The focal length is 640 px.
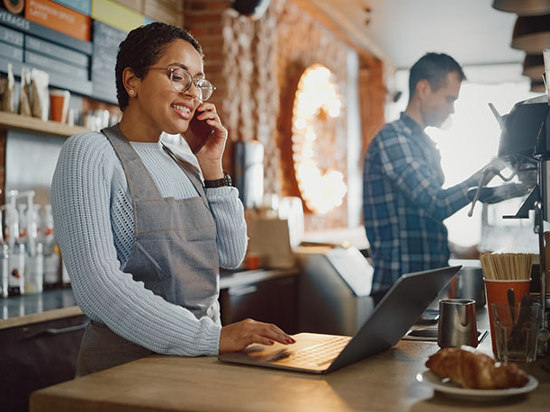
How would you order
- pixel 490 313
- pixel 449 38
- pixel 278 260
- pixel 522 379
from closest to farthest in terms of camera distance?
pixel 522 379 < pixel 490 313 < pixel 278 260 < pixel 449 38

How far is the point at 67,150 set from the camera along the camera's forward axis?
1506 millimetres

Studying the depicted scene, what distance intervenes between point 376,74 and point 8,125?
6.40 meters

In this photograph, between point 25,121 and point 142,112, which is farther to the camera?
point 25,121

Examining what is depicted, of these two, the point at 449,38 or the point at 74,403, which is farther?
the point at 449,38

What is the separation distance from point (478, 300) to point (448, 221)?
724cm

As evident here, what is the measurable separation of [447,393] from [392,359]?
32 cm

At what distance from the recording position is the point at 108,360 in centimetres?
157

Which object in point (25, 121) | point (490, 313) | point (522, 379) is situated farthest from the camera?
point (25, 121)

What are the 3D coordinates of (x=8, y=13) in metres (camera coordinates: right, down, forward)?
(-1.20, -0.87, 2.90)

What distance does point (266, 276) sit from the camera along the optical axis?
157 inches

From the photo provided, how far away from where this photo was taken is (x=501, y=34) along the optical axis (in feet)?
24.2

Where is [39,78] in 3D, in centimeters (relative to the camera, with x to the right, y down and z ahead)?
(-105, -57, 286)

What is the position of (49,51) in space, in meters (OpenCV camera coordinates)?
(-1.10, -0.76, 3.14)

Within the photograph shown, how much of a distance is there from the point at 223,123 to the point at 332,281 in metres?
1.28

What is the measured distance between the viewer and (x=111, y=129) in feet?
5.47

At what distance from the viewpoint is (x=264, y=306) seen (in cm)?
396

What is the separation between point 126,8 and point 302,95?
7.74 ft

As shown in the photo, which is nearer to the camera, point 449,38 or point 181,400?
point 181,400

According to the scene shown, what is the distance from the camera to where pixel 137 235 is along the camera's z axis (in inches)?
61.2

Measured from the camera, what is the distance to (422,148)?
2936 millimetres

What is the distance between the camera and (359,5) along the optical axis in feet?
20.6

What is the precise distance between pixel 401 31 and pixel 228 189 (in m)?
5.99
